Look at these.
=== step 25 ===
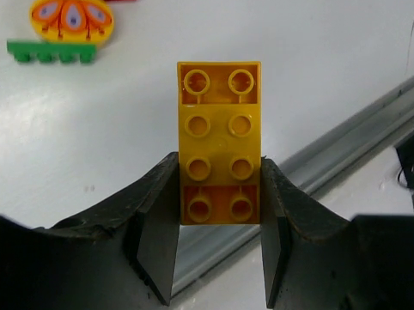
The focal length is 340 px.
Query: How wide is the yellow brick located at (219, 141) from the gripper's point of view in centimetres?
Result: About 3.2 cm
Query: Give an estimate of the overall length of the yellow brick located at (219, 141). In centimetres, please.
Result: About 6.4 cm
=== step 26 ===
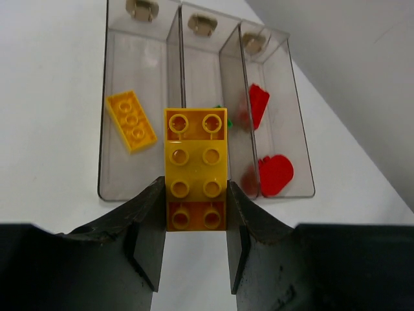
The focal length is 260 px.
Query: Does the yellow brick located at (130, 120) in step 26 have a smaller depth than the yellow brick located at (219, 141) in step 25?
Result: No
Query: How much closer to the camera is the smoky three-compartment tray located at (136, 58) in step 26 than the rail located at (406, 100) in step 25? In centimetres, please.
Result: 19.1 cm
